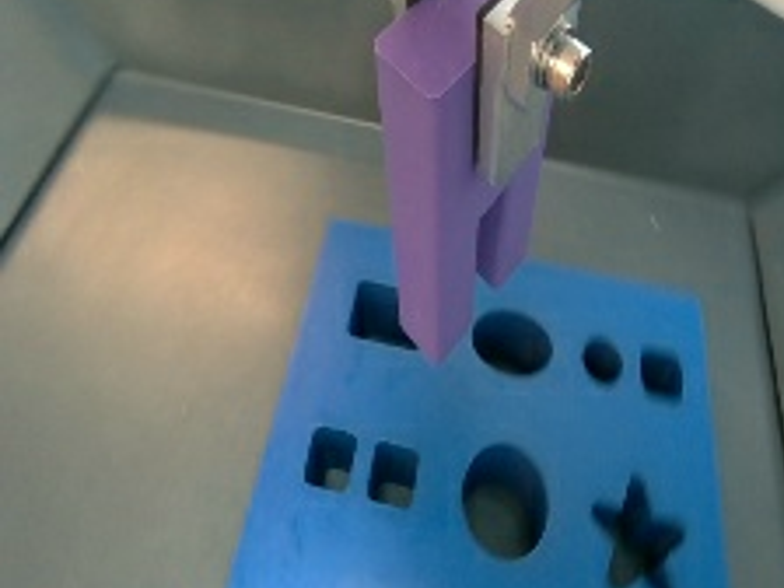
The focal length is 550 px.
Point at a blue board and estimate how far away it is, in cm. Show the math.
Position in the image: (540, 498)
Opposite edges: (267, 449), (712, 449)
Size in pixels = 712 - 267 = 445 px
Physical size: about 23.0 cm
Distance = focal length * physical size / size in pixels = 550 * 23.0 / 445 = 28.4 cm
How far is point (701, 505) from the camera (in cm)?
27.1
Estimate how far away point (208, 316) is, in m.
0.365
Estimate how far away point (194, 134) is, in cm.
44.1
